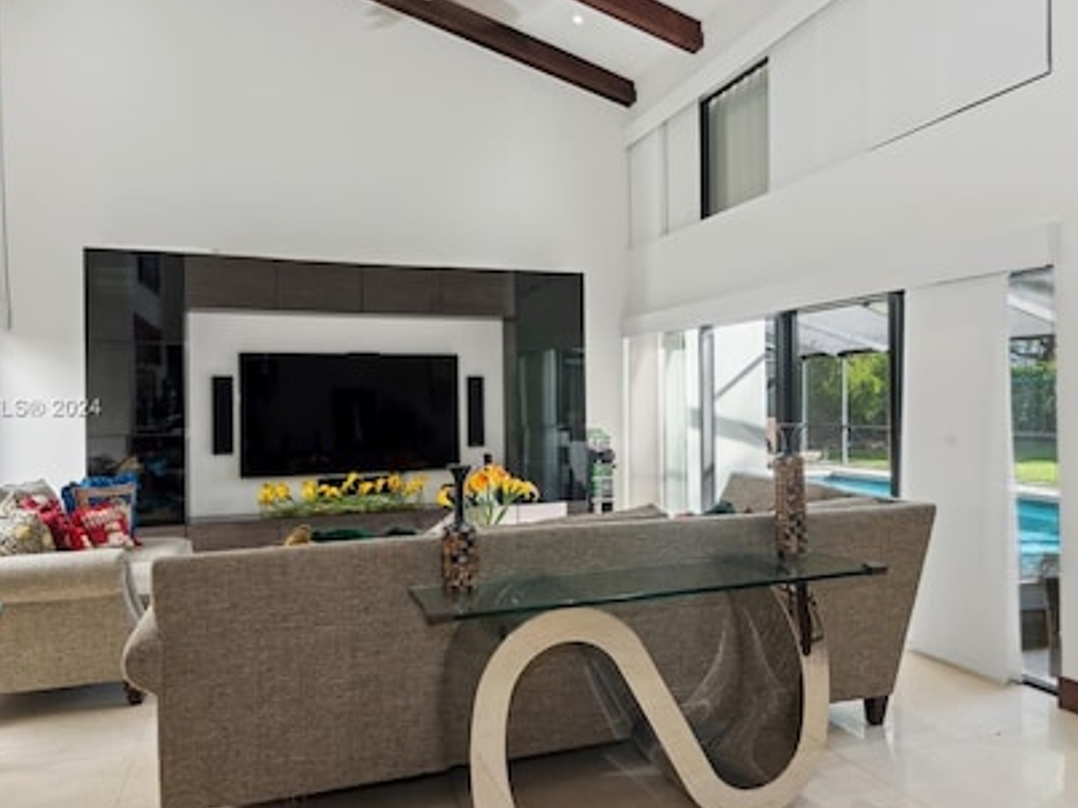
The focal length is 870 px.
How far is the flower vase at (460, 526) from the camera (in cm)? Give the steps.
Edges: (460, 464), (460, 595)
Real size ≈ 38.1 cm
Size in the image = 595 - 464 = 131 px
Distance = focal length × real size / size in the image = 870 × 38.1 / 131 = 253.0 cm
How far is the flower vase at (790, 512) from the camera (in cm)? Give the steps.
Edges: (790, 453), (790, 559)
Real size ≈ 37.1 cm
Size in the image = 559 - 453 = 106 px
Distance = focal length × real size / size in the image = 870 × 37.1 / 106 = 304.5 cm
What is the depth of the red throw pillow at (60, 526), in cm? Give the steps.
Edges: (36, 496), (74, 550)
Real size ≈ 30.5 cm
Size in the image = √((74 - 36)² + (550 - 496)²) = 66 px
Distance = focal length × real size / size in the image = 870 × 30.5 / 66 = 402.0 cm
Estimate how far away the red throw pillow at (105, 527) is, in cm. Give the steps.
Edges: (75, 513), (135, 545)
Real size ≈ 33.4 cm
Size in the image = √((135 - 75)² + (545 - 513)²) = 68 px
Distance = focal length × real size / size in the image = 870 × 33.4 / 68 = 427.3 cm
